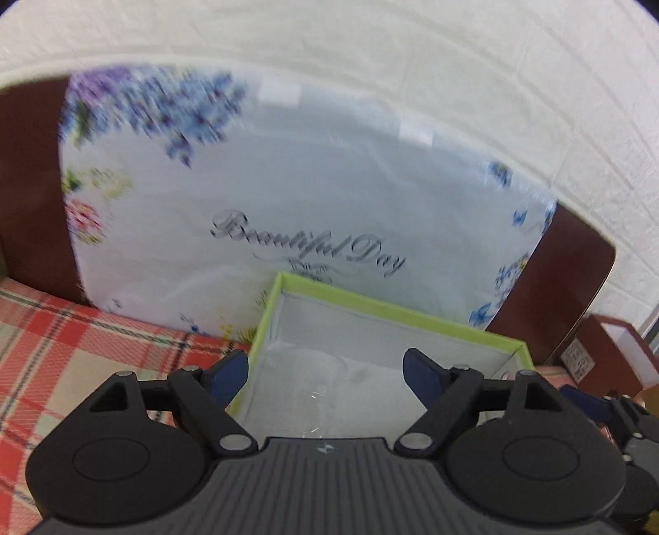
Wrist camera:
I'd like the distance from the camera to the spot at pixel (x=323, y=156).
approx. 22 centimetres

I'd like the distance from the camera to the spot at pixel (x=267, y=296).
approx. 29 centimetres

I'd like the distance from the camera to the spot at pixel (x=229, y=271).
approx. 27 centimetres

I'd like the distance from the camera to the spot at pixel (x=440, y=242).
approx. 27 centimetres

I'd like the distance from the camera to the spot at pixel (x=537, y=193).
approx. 25 centimetres

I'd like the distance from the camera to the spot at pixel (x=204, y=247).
approx. 25 centimetres

